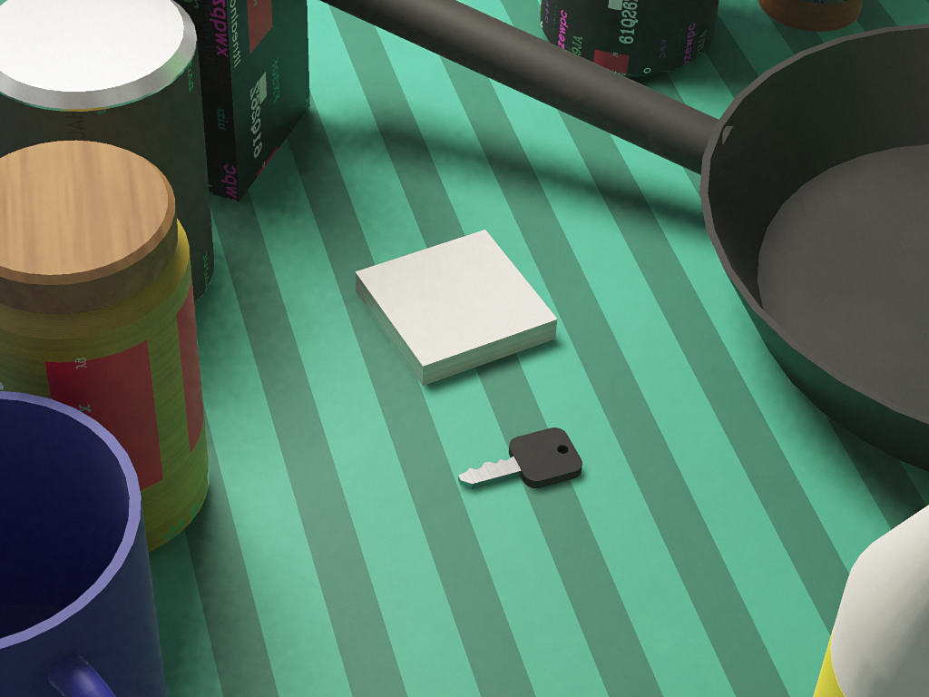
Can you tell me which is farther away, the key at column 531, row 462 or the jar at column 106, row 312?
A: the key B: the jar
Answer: A
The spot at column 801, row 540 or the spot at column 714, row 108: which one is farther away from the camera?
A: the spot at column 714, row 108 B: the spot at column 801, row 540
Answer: A
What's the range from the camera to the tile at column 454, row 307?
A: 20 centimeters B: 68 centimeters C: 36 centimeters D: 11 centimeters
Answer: B
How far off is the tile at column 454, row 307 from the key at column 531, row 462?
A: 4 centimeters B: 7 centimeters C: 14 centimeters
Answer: B
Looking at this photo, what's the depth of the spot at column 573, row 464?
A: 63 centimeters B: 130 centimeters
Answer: A
